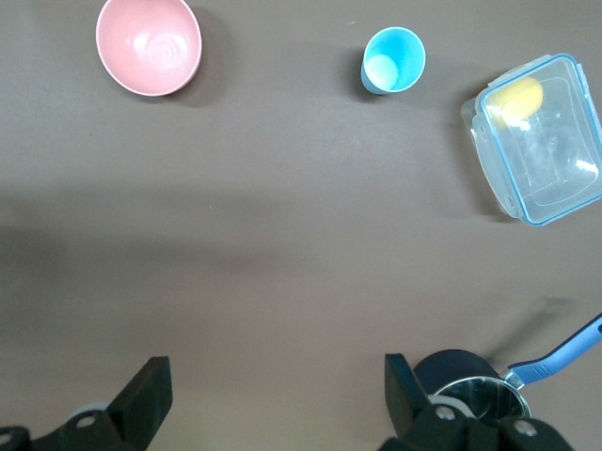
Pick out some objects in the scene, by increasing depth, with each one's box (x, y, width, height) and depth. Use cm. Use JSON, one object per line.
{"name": "yellow lemon", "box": [486, 77, 58, 51], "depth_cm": 46.6}
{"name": "clear plastic container", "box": [462, 54, 140, 172], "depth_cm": 47.5}
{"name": "pink bowl", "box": [96, 0, 105, 96], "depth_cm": 49.2}
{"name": "blue cup", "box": [361, 26, 65, 69], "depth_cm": 50.6}
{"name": "saucepan with blue handle", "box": [414, 314, 188, 112], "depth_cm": 52.3}

